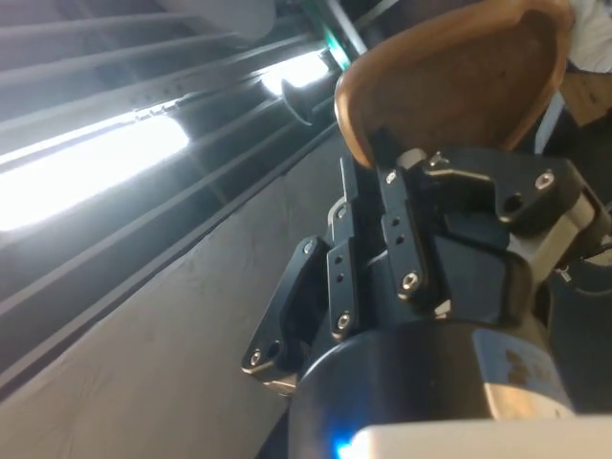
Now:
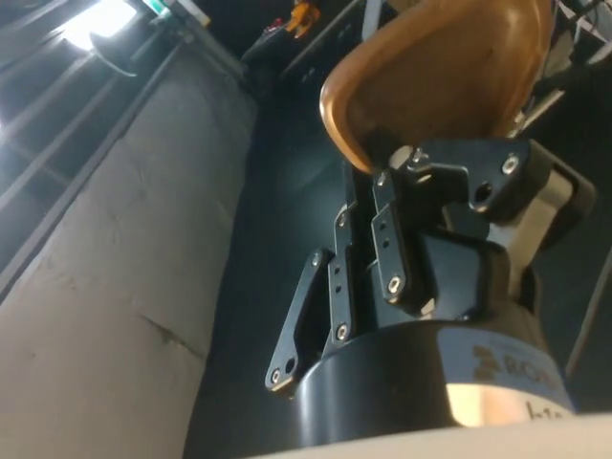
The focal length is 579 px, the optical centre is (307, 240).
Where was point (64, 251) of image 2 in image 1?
[204, 260]
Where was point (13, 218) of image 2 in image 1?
[174, 220]
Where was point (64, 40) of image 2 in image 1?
[260, 82]
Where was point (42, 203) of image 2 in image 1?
[200, 214]
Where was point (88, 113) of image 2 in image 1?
[261, 147]
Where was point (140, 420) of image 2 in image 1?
[220, 429]
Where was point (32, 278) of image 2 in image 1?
[172, 274]
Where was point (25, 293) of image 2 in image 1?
[163, 285]
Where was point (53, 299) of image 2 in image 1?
[182, 297]
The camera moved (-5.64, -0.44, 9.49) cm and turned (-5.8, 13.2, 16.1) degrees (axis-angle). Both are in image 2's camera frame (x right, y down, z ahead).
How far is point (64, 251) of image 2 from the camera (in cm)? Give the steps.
Match in image 1: (204, 260)
Lens distortion: small
With the camera's turn undone = (204, 260) rotated by (5.8, -13.2, -16.1) degrees = (62, 251)
Disparity in x = 62 - 64 = -2 px, too small to triangulate
Estimated depth ≈ 215.2 cm
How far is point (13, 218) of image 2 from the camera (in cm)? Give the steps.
Match in image 1: (174, 220)
Lens distortion: small
With the camera's turn undone = (174, 220) rotated by (5.8, -13.2, -16.1) degrees = (14, 218)
Disparity in x = 14 - 13 = 1 px, too small to triangulate
Estimated depth ≈ 215.6 cm
